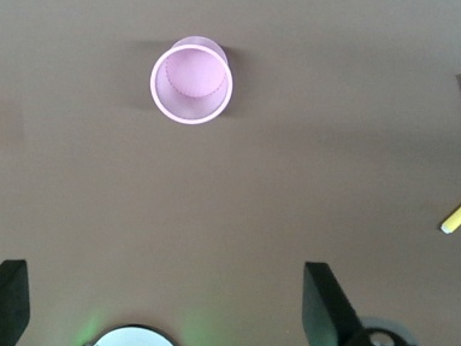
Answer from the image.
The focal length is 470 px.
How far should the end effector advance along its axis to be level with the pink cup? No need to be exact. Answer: 443 millimeters
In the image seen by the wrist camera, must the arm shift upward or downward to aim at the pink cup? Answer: Up
